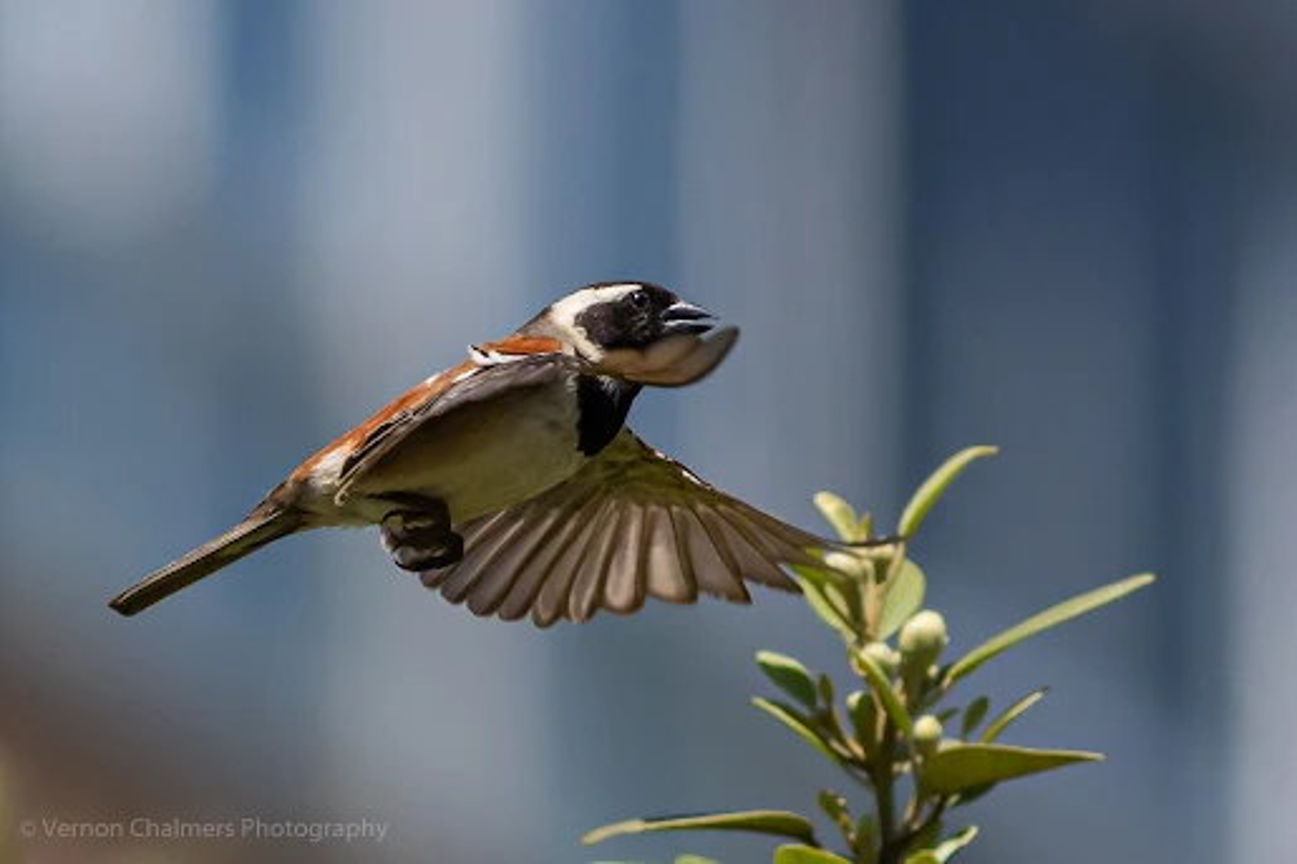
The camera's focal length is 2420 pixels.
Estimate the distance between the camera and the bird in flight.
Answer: About 517 mm
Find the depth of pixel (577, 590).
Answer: About 651 mm
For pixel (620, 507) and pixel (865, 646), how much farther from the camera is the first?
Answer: About 199 mm
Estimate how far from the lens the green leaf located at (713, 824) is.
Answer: About 437 mm
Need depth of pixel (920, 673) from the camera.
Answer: About 452 mm
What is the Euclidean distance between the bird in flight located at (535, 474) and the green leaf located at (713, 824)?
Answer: About 107 mm
